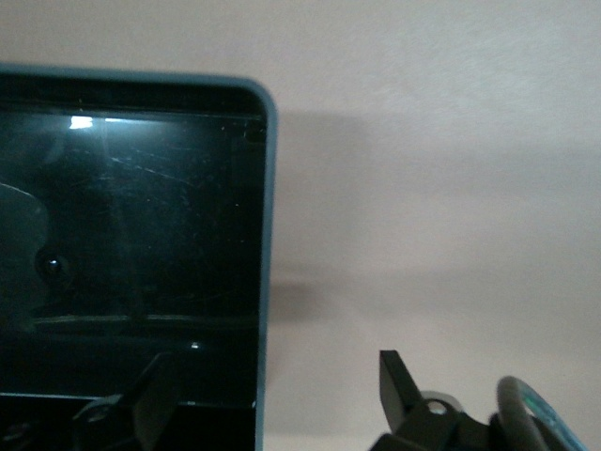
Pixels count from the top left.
What's the distance from my viewpoint to pixel (458, 261) in meters?
0.250 m
Check: pixel (330, 335) nearer than 0.12 m to camera? Write 1 for yes and 0 for no.
0
For this image, determine the depth of pixel (499, 280). I need it in meters.
0.253 m
What is the distance between the camera and pixel (474, 215) in meters?
0.241 m
Is pixel (409, 209) less than 0.1 m out from the lens? Write 1 for yes and 0 for no.
0
